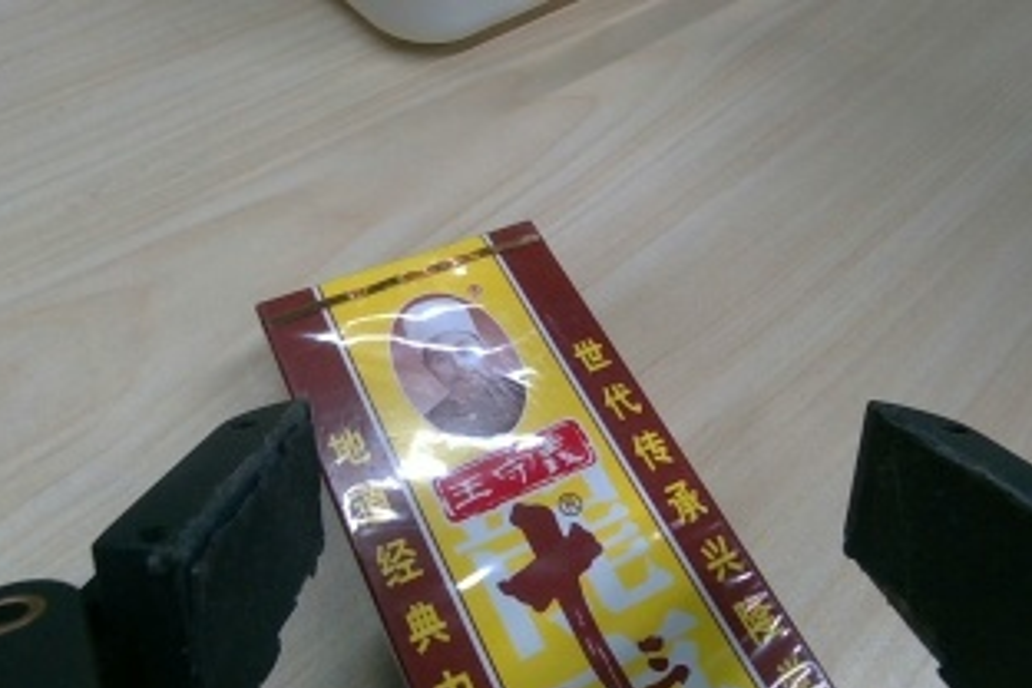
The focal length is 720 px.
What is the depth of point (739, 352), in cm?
17.2
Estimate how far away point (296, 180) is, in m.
0.184
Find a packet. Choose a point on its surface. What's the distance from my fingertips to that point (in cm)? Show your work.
Where the fingertips would meet: pixel (583, 444), depth ~ 11.4 cm
Packet: pixel (606, 663), depth ~ 10.9 cm
Forward = object depth - fingertip depth = 10.9 - 11.4 = -0.5 cm
Right of the fingertips ~ 0.3 cm
Down from the fingertips ~ 3.3 cm
Straight-line distance = sqrt(forward**2 + right**2 + down**2) = sqrt((-0.5)**2 + 0.3**2 + 3.3**2) = 3.4 cm
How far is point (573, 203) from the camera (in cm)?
19.0
